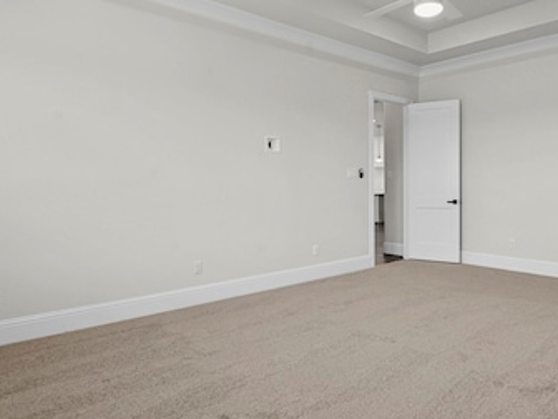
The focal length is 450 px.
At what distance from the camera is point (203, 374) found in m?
2.91

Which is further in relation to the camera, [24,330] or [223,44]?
[223,44]

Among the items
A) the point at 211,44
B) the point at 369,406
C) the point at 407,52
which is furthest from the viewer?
the point at 407,52

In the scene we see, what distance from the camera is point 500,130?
17.4 feet

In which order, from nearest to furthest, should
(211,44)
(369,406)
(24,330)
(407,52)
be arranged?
(369,406), (24,330), (211,44), (407,52)

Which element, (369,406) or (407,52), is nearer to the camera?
(369,406)

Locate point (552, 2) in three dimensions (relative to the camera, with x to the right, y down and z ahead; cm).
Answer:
(289, -219, 414)

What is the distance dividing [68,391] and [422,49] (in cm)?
506

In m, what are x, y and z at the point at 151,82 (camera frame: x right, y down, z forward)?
(-1.06, -1.13, 4.14)

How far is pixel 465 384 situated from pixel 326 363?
88cm

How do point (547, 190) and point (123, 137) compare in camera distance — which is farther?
point (547, 190)

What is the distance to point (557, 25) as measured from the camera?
425 cm

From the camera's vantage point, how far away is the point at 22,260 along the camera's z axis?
12.1ft

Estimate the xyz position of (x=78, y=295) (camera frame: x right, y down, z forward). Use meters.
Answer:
(-1.51, 0.65, 3.93)

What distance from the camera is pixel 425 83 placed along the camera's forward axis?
6.27 meters

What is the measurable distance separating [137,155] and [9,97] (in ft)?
3.11

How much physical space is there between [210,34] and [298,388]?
3.33m

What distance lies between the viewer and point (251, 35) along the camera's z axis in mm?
4676

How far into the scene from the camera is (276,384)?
8.79 ft

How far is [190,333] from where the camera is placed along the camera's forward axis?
3684 millimetres

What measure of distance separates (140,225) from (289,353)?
5.99ft

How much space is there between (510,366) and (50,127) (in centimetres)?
369

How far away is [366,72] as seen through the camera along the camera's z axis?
18.7 feet
